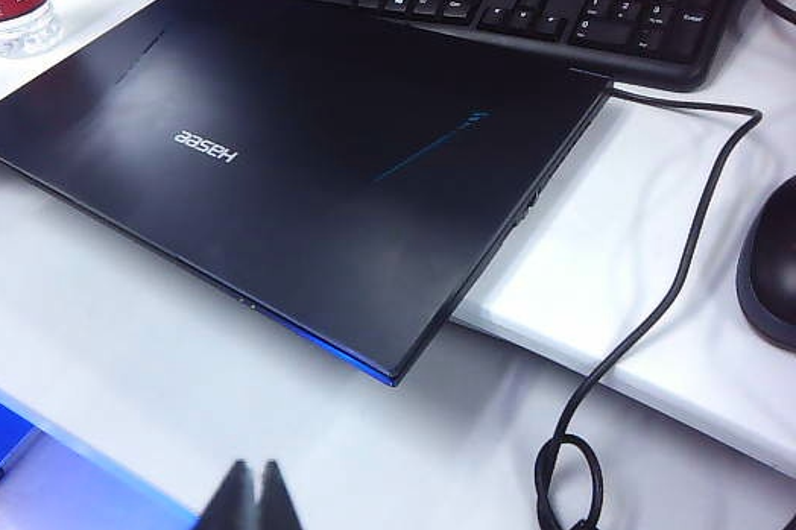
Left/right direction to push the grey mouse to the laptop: left.
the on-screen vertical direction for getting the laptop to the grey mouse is down
